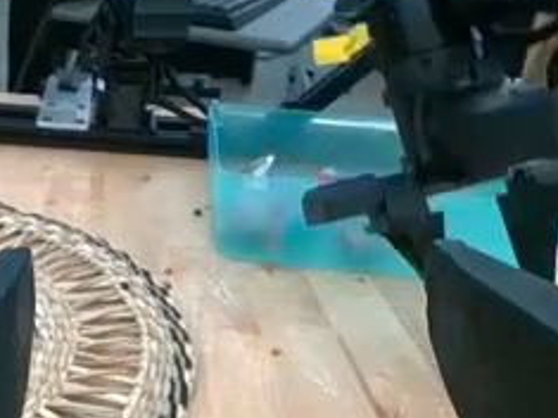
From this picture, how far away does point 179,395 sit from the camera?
0.405 m

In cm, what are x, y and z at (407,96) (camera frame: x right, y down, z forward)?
(6.9, -6.3, 43.6)

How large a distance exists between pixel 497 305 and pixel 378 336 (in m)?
0.414

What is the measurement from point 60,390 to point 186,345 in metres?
0.083

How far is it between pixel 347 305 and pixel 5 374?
448 mm

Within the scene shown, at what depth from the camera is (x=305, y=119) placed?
0.712 metres

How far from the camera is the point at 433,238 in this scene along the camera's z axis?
44.1 centimetres

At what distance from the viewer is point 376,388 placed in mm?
448

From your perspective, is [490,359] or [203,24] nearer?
[490,359]

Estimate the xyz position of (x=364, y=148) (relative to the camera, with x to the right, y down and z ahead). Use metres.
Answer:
(0.075, -0.057, 0.726)

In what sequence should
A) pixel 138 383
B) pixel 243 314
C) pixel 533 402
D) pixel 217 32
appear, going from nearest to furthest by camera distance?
pixel 533 402
pixel 138 383
pixel 243 314
pixel 217 32

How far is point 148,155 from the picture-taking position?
73.1cm

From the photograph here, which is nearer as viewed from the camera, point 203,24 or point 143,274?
point 143,274

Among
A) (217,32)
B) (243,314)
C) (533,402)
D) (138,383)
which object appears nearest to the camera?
(533,402)

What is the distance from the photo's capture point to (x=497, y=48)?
17.03 inches

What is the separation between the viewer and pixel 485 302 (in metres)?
0.096

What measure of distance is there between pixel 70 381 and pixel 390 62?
0.805 ft

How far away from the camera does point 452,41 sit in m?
0.430

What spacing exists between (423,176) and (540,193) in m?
0.066

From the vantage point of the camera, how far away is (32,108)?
0.772 m

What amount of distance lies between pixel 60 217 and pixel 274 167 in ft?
0.710

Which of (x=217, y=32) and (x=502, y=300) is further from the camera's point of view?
(x=217, y=32)

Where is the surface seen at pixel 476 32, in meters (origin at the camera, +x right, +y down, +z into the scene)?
(0.104, -0.096, 0.425)
